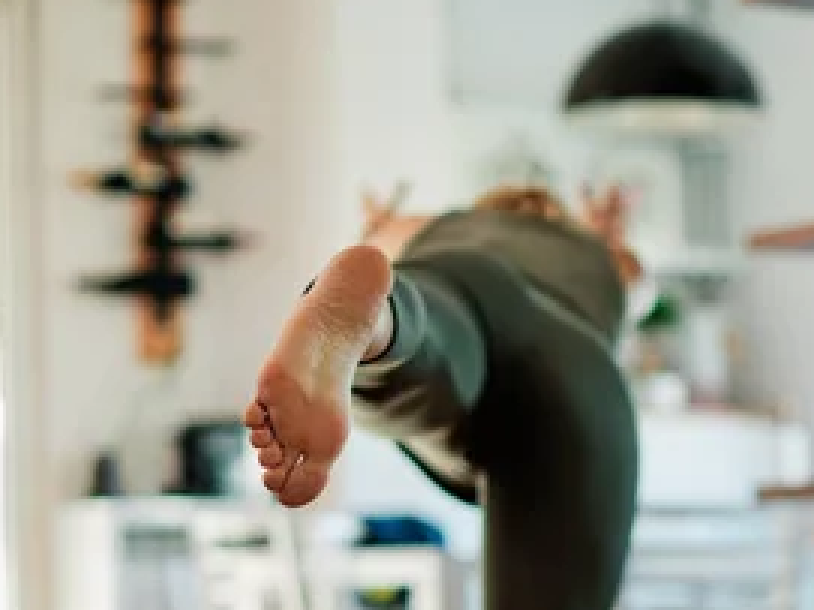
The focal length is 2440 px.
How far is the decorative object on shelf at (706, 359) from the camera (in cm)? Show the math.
Edges: (706, 303), (706, 403)
True size ≈ 32.0 cm
Apparent size = 403 - 303 = 100 px
Depth = focal length × true size / apparent size = 2440 × 32.0 / 100 = 780.8 cm
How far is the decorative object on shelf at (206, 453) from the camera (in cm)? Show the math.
Edges: (211, 419), (211, 497)
True size ≈ 20.7 cm
Apparent size = 497 - 419 = 78 px
Depth = focal length × true size / apparent size = 2440 × 20.7 / 78 = 647.5 cm
